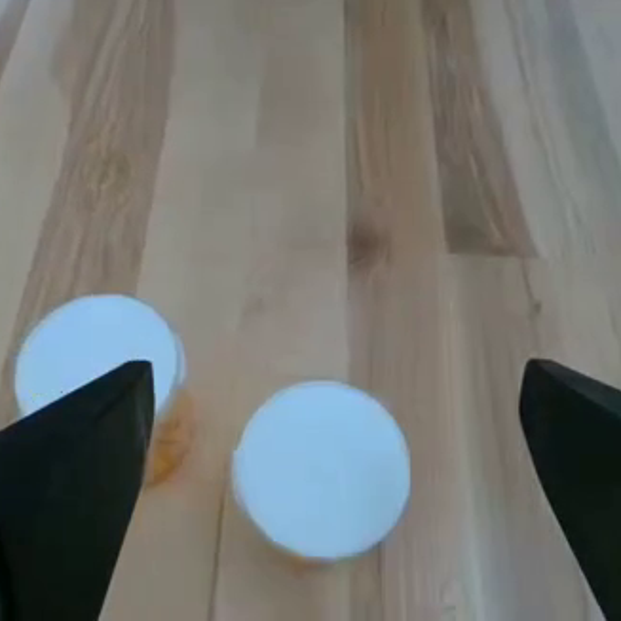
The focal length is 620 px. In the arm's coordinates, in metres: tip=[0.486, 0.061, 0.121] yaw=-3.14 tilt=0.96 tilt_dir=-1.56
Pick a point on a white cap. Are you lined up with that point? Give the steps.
White cap: pixel (319, 456)
Going straight down, the gripper lands at: (329, 483)
Offset right in the image ≈ -0.002 m
Offset up in the image ≈ 0.006 m
Image right, in the arm's axes = (cos(yaw), sin(yaw)) = (cos(-3.14), sin(-3.14)) = (-1.000, -0.002)
Image up, in the arm's axes = (-sin(yaw), cos(yaw)) = (0.002, -1.000)
Move = offset right × image right + offset up × image up = -0.002 × (-1.000, -0.002) + 0.006 × (0.002, -1.000) = (0.002, -0.006) m
Goal = tip + move = (0.486, 0.061) + (0.002, -0.006) = (0.488, 0.055) m
Length of the move = √(0.002² + (-0.006)²) = 0.006 m
Lined up (within 0.02 m)? 0.006 < 0.02, so yes
